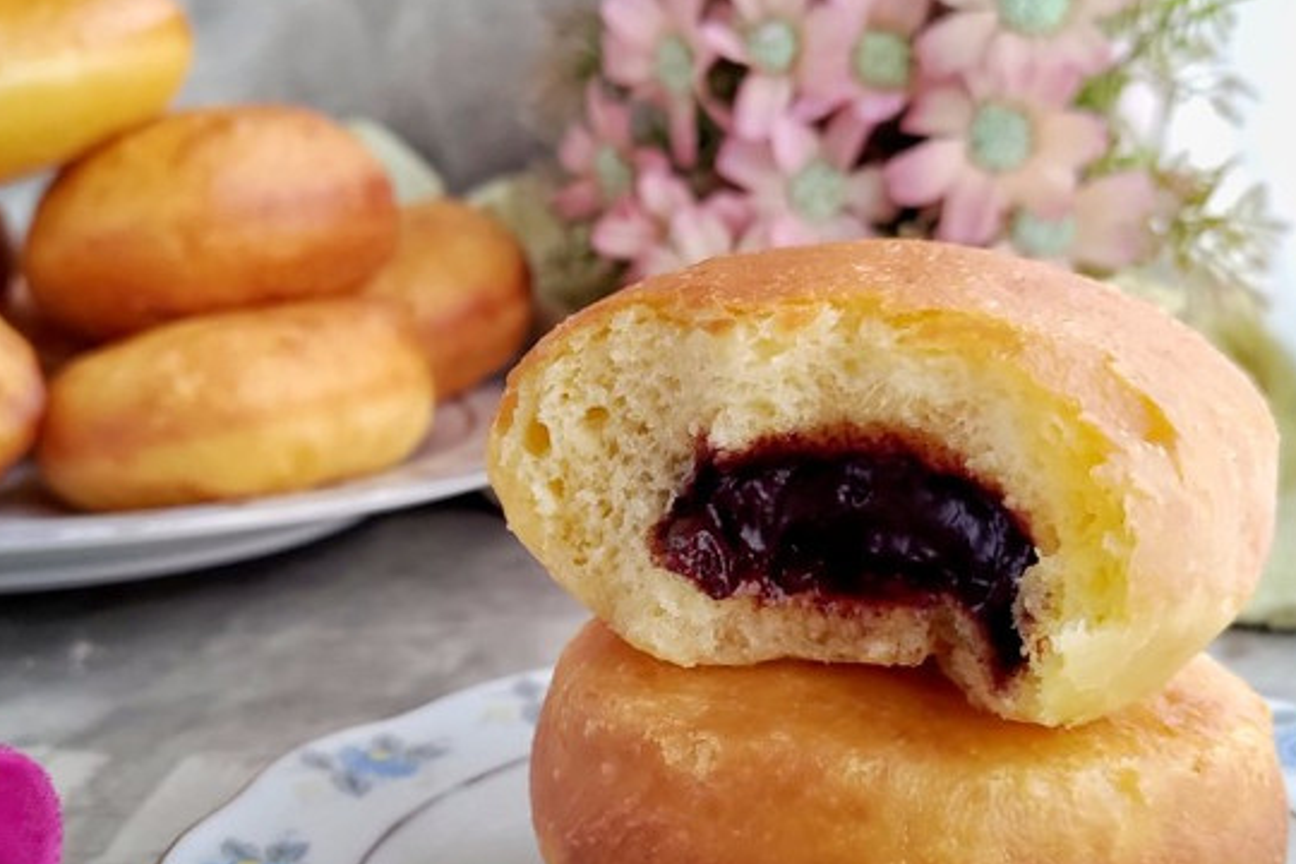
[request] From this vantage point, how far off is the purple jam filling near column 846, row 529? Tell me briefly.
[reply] About 29.0 centimetres from the camera.
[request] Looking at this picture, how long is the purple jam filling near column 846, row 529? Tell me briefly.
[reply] Roughly 3.9 centimetres.
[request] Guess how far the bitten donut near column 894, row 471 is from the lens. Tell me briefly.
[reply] Depth: 28.7 centimetres.
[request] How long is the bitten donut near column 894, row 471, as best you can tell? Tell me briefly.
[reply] It measures roughly 8.0 centimetres.
